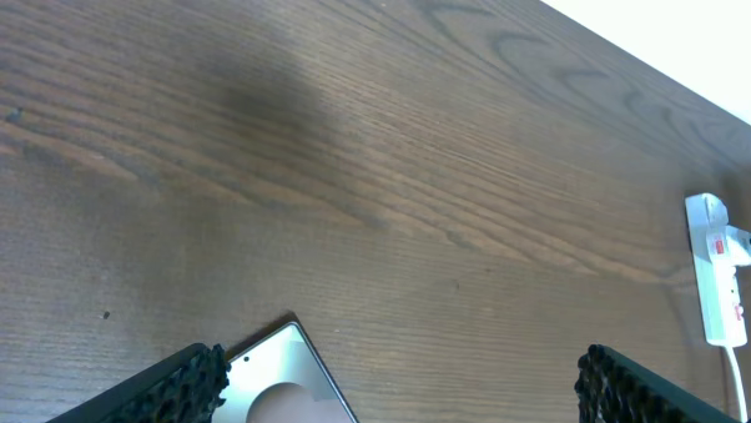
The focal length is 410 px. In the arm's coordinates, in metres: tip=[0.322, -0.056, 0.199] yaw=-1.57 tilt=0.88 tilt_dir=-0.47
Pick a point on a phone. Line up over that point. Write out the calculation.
Phone: at (283, 411)
Going straight down, the gripper lands at: (252, 354)
Gap right in the picture ≈ 0.025 m
Gap up in the picture ≈ -0.036 m
Picture right, in the arm's axes = (cos(yaw), sin(yaw)) = (cos(-1.57), sin(-1.57)) = (0.001, -1.000)
Picture up, in the arm's axes = (-sin(yaw), cos(yaw)) = (1.000, 0.001)
Move = gap right * picture right + gap up * picture up = 0.025 * (0.001, -1.000) + (-0.036) * (1.000, 0.001) = (-0.036, -0.025) m
Target = tip + move = (0.322, -0.056) + (-0.036, -0.025) = (0.286, -0.081) m
Distance to move = sqrt((-0.036)^2 + (-0.025)^2) = 0.044 m
Lined up before the move (within 0.02 m)? 0.044 >= 0.02, so no
